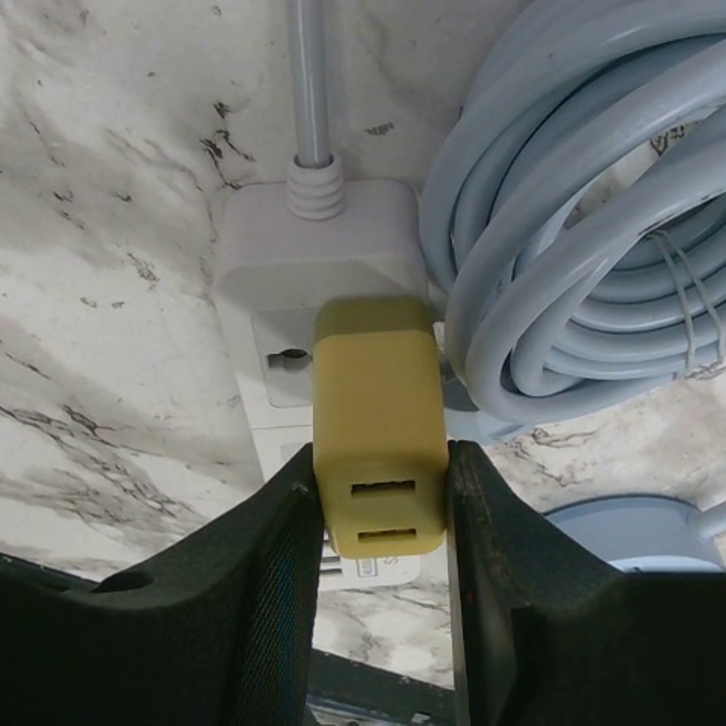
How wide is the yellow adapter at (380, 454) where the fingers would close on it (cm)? 2.5
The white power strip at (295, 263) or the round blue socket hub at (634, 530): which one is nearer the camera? white power strip
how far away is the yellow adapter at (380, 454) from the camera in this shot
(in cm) 12.3
